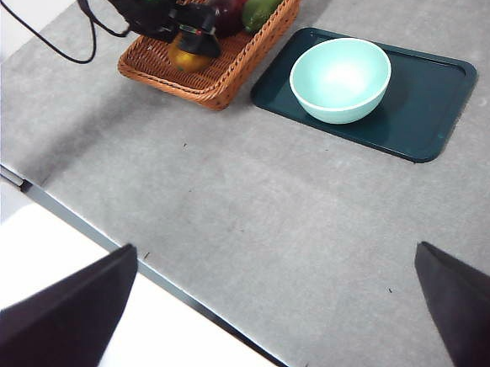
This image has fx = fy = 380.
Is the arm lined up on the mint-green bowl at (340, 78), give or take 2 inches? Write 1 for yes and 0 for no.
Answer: 0
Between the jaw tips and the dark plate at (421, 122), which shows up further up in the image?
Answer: the dark plate at (421, 122)
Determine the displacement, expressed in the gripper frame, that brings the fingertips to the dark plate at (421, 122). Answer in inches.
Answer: 6.9 inches right / 1.9 inches down / 13.4 inches forward
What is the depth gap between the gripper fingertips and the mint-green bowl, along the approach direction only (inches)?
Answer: 16.1 inches
